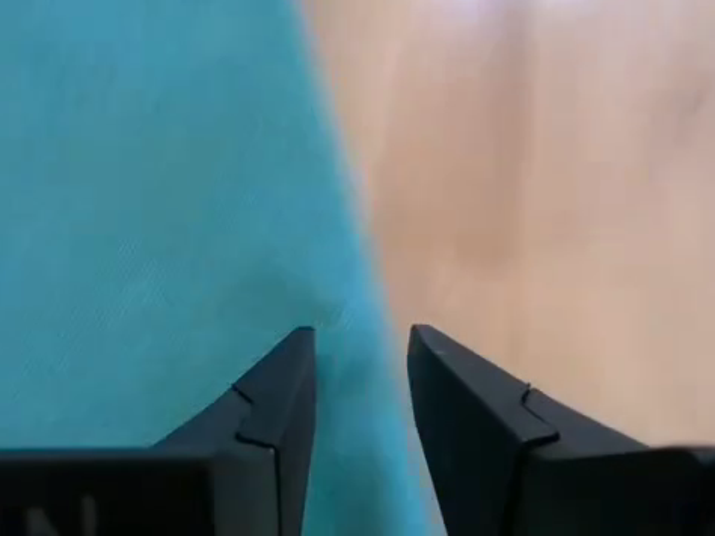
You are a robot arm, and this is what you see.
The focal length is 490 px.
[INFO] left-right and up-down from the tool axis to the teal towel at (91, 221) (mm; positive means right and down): (-71, -22)
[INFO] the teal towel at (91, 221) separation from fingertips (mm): 81
